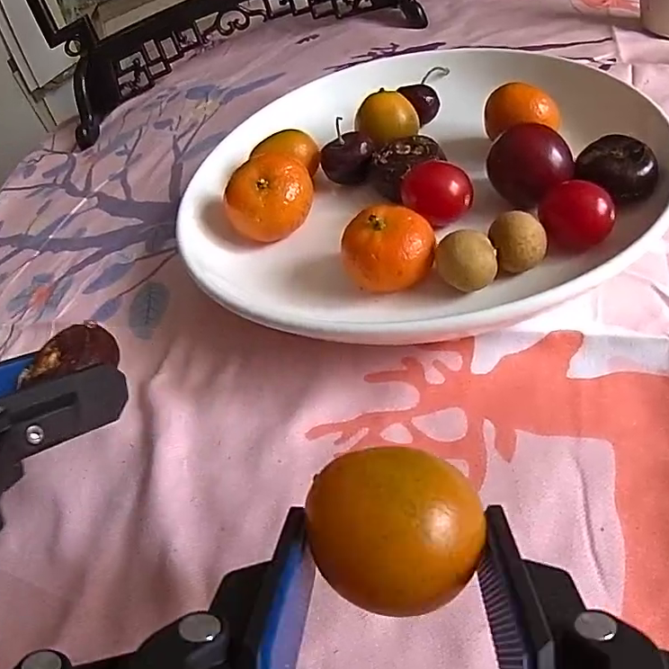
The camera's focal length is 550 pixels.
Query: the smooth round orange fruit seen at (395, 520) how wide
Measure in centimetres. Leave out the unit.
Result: 3.6
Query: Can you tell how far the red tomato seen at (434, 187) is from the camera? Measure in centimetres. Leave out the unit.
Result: 23.1
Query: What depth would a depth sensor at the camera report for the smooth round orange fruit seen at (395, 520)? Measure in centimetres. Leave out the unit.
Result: 10.2
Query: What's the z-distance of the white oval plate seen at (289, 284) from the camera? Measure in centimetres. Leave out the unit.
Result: 24.5
